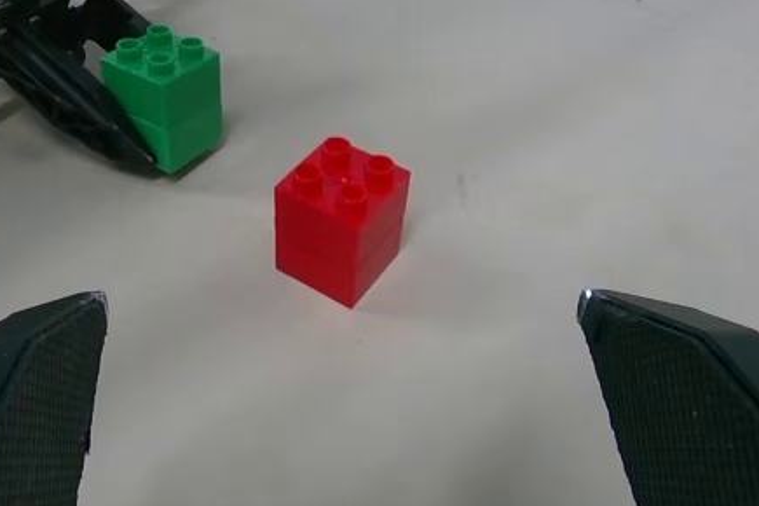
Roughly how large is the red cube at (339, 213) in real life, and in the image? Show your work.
Physical span ≈ 4.5 cm
Edge pixels: (303, 281), (372, 154)
Apparent span = √((372 − 303)² + (281 − 154)²) = 145 px
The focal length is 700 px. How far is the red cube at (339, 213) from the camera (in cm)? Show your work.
Distance = focal length × physical span ÷ apparent span = 700 × 4.5 ÷ 145 = 21.7 cm
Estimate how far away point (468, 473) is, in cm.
17.4
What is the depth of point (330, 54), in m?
0.315
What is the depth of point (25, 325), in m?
0.079
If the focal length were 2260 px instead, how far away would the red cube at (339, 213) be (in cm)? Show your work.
Distance = focal length × physical span ÷ apparent span = 2260 × 4.5 ÷ 145 = 70.1 cm
